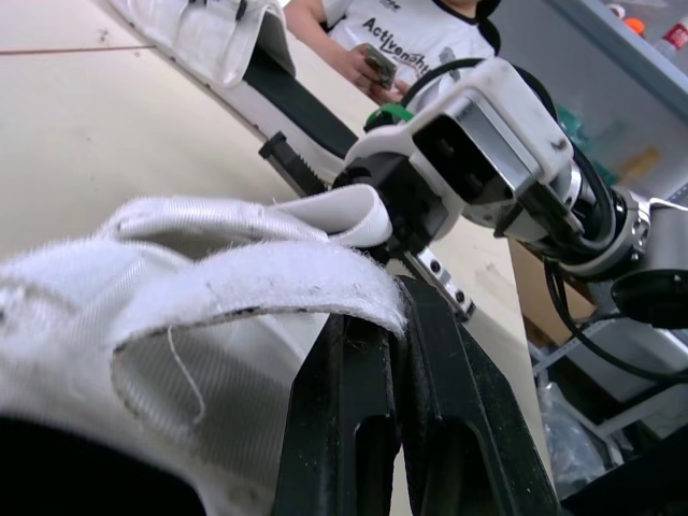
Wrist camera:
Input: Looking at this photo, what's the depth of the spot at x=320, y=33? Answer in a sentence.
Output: It's roughly 0.945 m from the lens.
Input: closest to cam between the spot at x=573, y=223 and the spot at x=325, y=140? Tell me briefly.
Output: the spot at x=573, y=223
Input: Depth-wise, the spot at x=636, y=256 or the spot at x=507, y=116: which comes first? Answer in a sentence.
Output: The spot at x=507, y=116 is closer.
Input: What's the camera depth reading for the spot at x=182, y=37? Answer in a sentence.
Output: The depth is 0.318 m.
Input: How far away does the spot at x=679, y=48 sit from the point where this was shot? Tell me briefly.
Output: 1.193 m or so.
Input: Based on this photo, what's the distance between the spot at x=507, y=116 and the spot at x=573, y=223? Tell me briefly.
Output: Roughly 0.060 m.
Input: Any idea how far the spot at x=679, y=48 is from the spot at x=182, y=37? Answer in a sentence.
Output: They're about 1.463 m apart.
